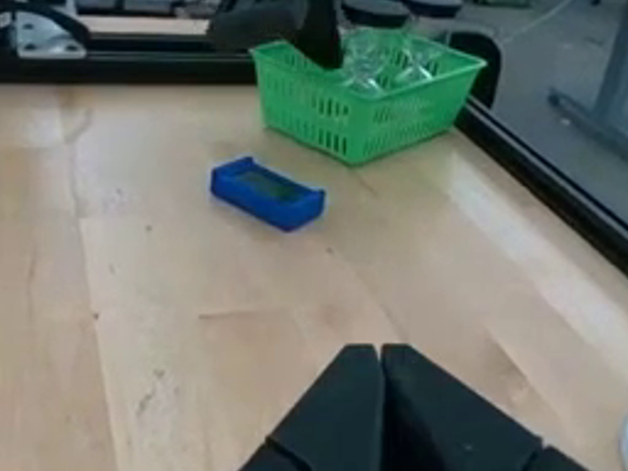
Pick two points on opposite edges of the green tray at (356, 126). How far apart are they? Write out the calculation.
Actual size ~ 15.9 cm
Edge pixels: (262, 109), (472, 85)
Size in pixels = sqrt((472 - 262)**2 + (109 - 85)**2) = 211 px
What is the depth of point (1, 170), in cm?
48.6
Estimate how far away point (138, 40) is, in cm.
67.0
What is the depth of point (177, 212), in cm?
46.7
